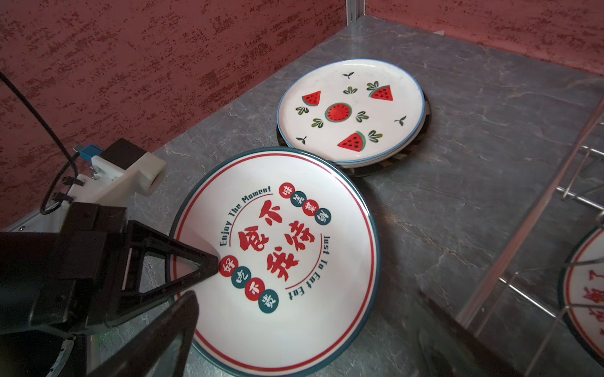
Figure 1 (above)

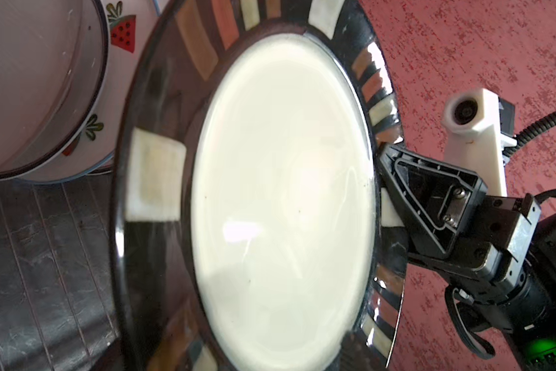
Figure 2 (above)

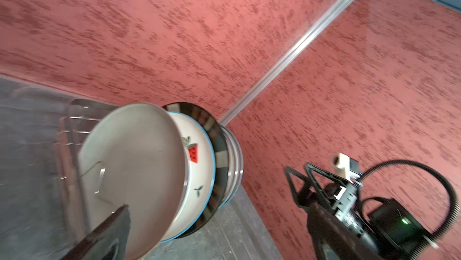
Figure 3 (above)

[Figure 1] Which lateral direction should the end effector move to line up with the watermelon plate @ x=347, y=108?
right

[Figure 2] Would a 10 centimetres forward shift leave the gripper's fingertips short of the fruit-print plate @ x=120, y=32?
yes

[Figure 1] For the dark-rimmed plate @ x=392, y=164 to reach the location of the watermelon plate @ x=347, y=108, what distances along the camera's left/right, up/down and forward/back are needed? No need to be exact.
left: 4 centimetres; up: 8 centimetres; forward: 6 centimetres

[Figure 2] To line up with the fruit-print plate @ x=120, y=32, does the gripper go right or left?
left

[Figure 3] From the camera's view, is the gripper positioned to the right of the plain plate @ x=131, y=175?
yes

